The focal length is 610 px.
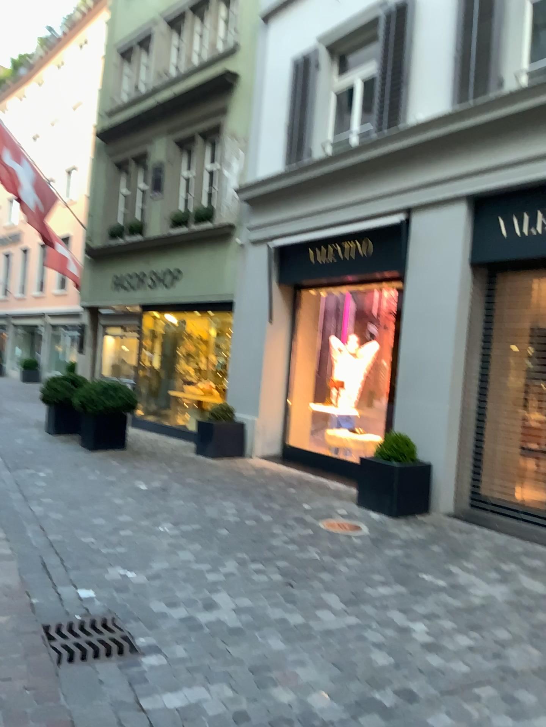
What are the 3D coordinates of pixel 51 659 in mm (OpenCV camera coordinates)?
(-957, 1316, 2625)

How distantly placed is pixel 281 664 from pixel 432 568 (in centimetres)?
177

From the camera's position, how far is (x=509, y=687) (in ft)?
8.63

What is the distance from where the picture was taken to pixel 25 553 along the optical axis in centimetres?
394

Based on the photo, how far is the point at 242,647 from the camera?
2.83 metres

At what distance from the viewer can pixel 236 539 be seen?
4.45 metres

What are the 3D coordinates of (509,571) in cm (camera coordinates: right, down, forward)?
(161, 146, 411)

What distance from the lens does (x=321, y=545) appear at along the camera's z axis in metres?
4.45

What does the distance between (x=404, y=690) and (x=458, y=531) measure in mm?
2603

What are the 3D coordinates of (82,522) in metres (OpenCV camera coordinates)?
(-1.47, 1.29, 4.68)

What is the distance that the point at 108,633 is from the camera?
2.90 m

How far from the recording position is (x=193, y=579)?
365 cm

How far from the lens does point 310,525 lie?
492cm

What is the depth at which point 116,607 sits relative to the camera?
3193 millimetres
